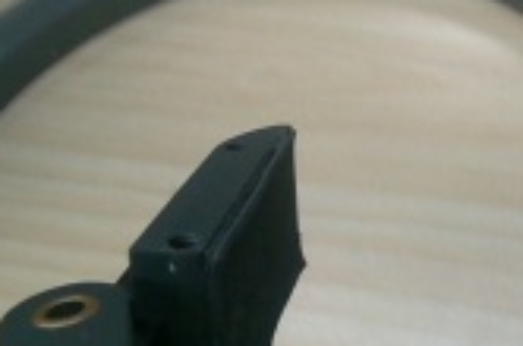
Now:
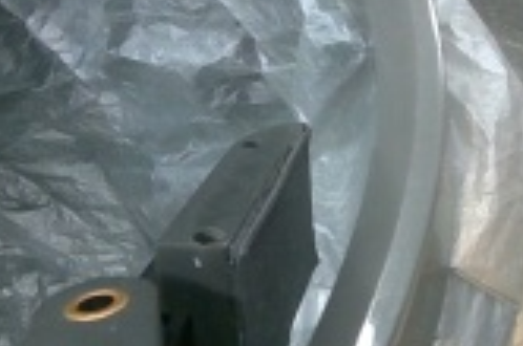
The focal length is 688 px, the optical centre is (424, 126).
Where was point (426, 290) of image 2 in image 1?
out of view
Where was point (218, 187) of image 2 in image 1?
on the gripper
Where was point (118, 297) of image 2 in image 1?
on the gripper
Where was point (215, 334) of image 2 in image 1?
on the gripper
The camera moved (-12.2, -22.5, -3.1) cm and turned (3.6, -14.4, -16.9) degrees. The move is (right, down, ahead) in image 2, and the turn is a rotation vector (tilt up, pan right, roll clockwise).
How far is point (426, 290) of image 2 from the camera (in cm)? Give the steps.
Same point in image 1: out of view, so can't triangulate
Depth by eye ≈ 8.2 cm
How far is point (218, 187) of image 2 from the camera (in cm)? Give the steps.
Same point in image 1: it moves with the camera, so can't triangulate
Depth by eye ≈ 8.2 cm
